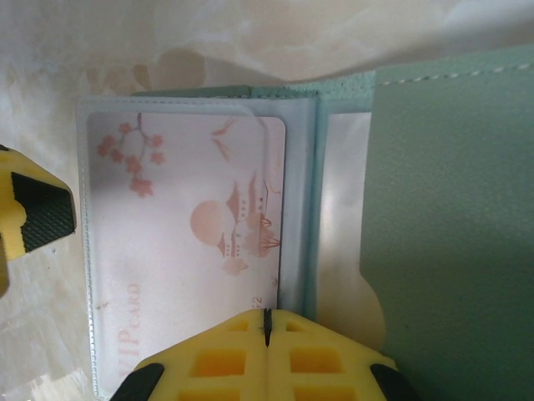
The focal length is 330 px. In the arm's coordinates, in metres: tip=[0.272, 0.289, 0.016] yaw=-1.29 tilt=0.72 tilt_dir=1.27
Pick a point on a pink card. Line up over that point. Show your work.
Pink card: at (196, 225)
Going straight down, the gripper lands at: (269, 328)
Offset right in the image ≈ -0.014 m
Offset up in the image ≈ 0.029 m
Image right, in the arm's axes = (cos(yaw), sin(yaw)) = (cos(-1.29), sin(-1.29)) = (0.277, -0.961)
Image up, in the arm's axes = (-sin(yaw), cos(yaw)) = (0.961, 0.277)
Move = offset right × image right + offset up × image up = -0.014 × (0.277, -0.961) + 0.029 × (0.961, 0.277) = (0.024, 0.021) m
Target = tip + move = (0.272, 0.289) + (0.024, 0.021) = (0.296, 0.310) m
Distance to move = √(0.024² + 0.021²) = 0.032 m
Lined up before the move (within 0.02 m)? 0.032 ≥ 0.02, so no
